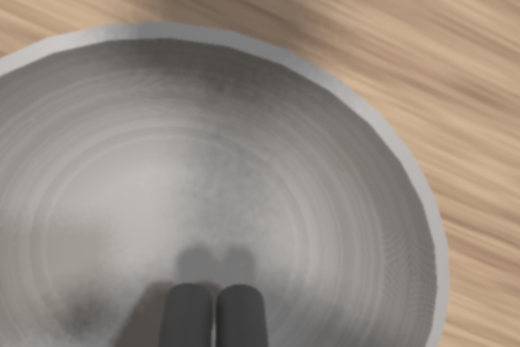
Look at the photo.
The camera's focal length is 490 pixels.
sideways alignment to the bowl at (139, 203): 2 cm to the left
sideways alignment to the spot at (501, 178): 8 cm to the right
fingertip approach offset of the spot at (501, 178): 3 cm
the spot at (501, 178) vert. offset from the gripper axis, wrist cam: 2 cm up
